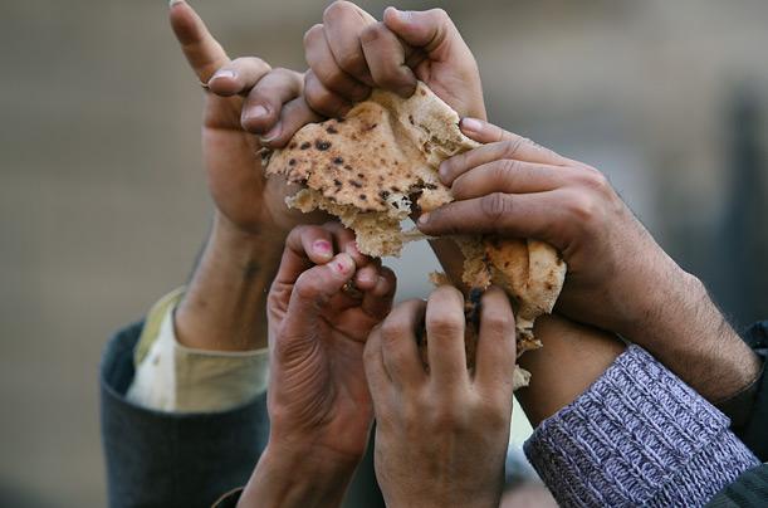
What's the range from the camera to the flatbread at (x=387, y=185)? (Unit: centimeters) 81.4
